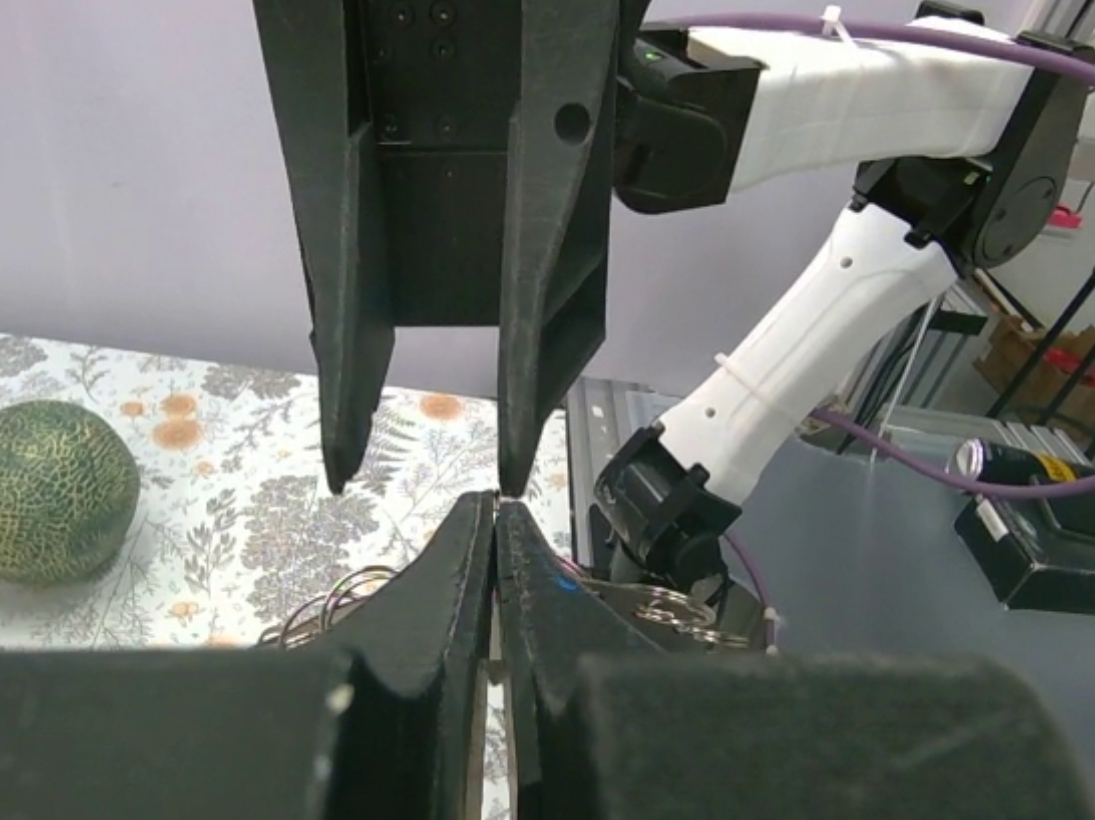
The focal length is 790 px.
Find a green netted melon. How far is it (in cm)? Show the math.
Location: (39, 482)
Edge pixels: (13, 406), (23, 583)
Span in the image = sqrt((23 - 13)**2 + (583 - 406)**2) = 177 px
Physical span ~ 11.1 cm
Depth = focal length * physical span / span in the image = 790 * 11.1 / 177 = 49.5 cm
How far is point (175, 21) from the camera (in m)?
0.63
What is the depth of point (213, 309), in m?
0.78
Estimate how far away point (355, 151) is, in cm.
17.2
